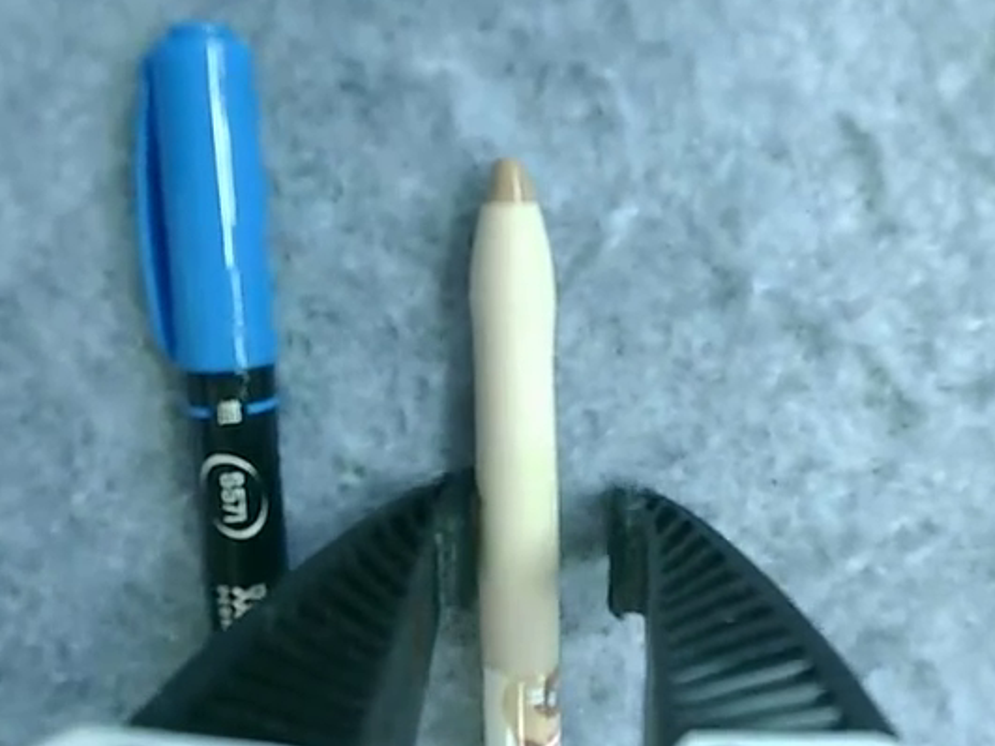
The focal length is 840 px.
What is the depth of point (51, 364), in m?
0.12
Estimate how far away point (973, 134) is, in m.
0.12
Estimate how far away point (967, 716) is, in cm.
13.9
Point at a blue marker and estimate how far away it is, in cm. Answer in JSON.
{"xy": [208, 199], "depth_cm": 10.7}
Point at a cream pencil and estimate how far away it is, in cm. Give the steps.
Location: (514, 351)
Endpoints: (474, 470), (556, 469)
Size in the image = sqrt((556 - 474)^2 + (470 - 469)^2) = 82 px
Real size ≈ 1.2 cm
Distance from the camera = focal length * real size / size in the image = 840 * 1.2 / 82 = 12.3 cm
